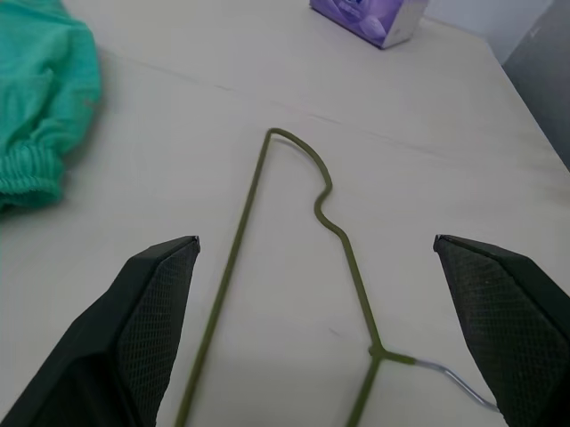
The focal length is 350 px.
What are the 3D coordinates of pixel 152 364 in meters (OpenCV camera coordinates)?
(-0.025, 0.030, 0.069)

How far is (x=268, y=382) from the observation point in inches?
5.94

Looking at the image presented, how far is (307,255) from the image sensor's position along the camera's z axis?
0.664 ft

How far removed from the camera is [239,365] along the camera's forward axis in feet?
0.500

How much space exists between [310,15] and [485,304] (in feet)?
1.626

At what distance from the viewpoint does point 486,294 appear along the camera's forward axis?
78mm

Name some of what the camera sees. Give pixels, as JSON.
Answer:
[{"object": "thin olive wire hanger", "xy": [242, 224]}]

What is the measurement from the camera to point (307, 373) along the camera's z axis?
158mm

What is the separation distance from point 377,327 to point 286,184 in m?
0.107

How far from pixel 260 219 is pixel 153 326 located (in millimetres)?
142

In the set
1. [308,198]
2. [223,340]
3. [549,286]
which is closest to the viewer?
[549,286]

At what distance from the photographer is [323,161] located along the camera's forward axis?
0.266 metres

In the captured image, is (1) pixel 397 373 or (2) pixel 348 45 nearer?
(1) pixel 397 373

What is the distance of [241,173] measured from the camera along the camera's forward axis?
0.232 m

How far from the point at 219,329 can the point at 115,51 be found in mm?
253

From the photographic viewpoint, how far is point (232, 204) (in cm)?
21.1

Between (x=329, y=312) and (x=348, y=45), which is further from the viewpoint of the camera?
(x=348, y=45)

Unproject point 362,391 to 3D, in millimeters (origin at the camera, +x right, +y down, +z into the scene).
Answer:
(38, 82, 159)
